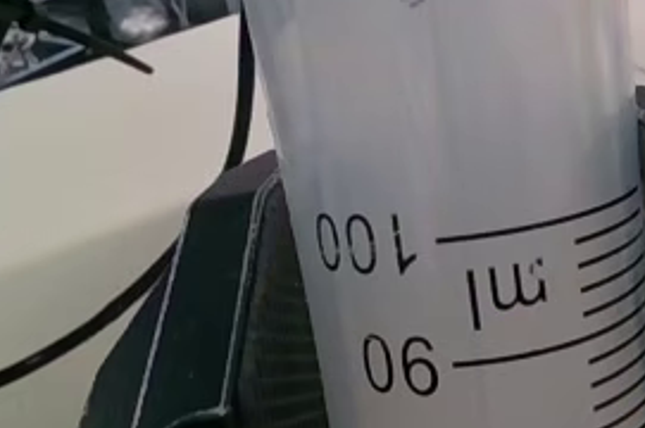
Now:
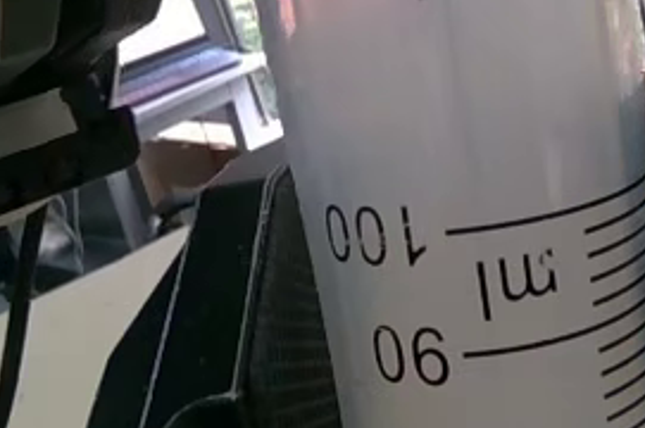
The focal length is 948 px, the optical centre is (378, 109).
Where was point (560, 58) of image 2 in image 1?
moved
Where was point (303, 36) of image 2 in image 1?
moved
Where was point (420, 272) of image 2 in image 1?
moved
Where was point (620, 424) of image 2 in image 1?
moved
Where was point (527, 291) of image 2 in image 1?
moved
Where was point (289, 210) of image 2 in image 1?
on the gripper
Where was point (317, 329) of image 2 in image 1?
on the gripper
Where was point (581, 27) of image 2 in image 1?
moved
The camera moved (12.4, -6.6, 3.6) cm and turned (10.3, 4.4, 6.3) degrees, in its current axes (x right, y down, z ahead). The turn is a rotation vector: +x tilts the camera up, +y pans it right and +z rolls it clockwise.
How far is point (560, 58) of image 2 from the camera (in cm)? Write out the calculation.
Match in image 1: it moved, so can't triangulate
Estimated depth: about 7.5 cm
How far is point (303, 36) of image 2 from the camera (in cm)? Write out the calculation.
Match in image 1: it moved, so can't triangulate
Estimated depth: about 7.8 cm
